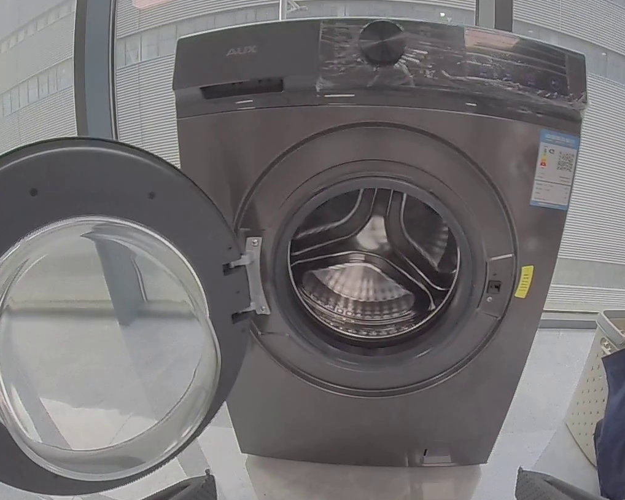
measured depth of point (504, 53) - 35.7 cm
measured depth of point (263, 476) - 61.7 cm
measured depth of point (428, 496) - 52.4 cm
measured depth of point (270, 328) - 54.7 cm
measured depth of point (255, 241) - 50.7 cm
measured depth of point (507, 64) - 35.8 cm
